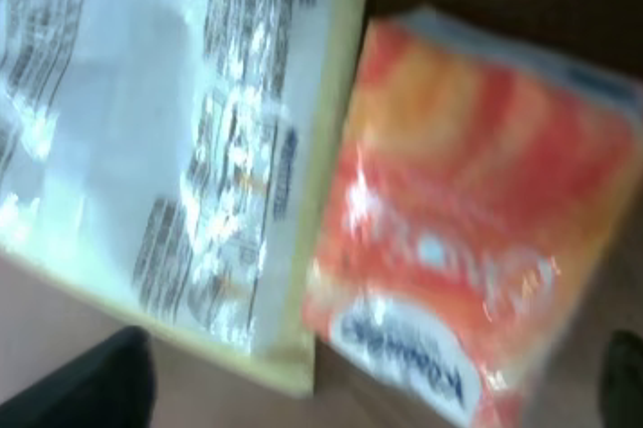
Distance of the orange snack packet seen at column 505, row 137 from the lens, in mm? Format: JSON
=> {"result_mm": 96}
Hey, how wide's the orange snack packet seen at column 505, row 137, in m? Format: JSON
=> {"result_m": 0.050}
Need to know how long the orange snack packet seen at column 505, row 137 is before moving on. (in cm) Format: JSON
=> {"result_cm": 7.4}
